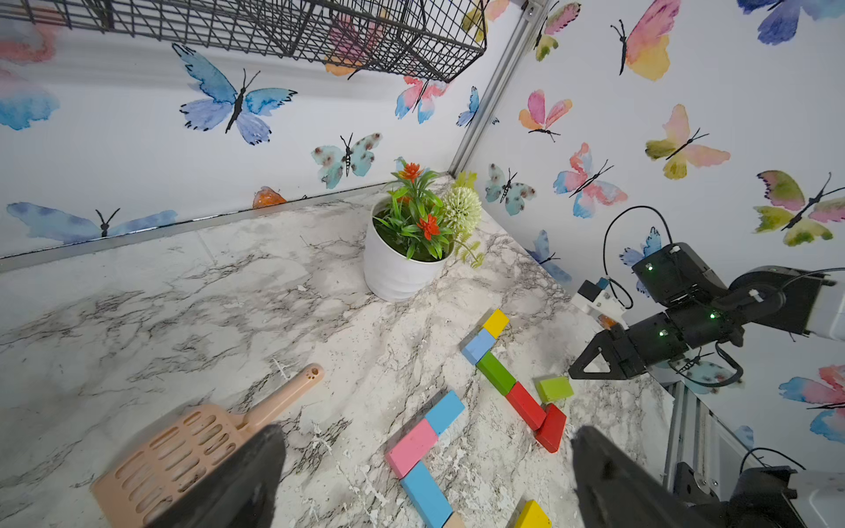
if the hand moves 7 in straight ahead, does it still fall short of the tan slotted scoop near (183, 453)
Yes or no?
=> no
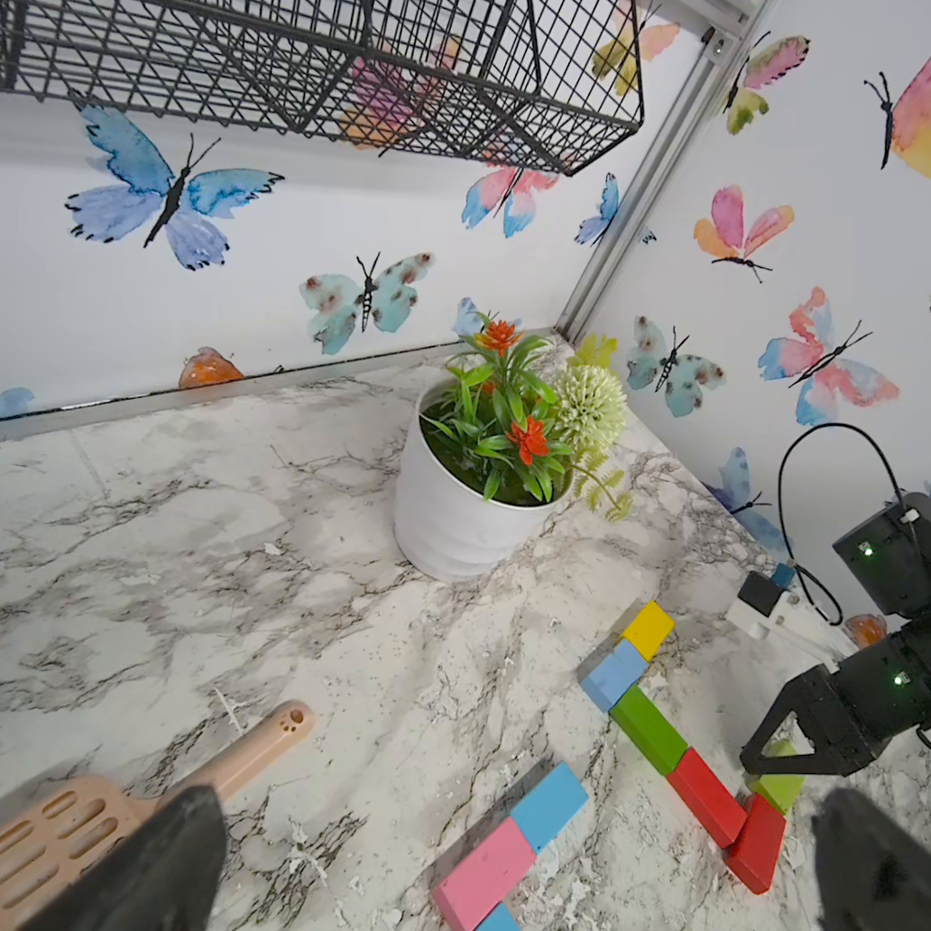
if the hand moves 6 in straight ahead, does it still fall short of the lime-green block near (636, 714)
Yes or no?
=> yes
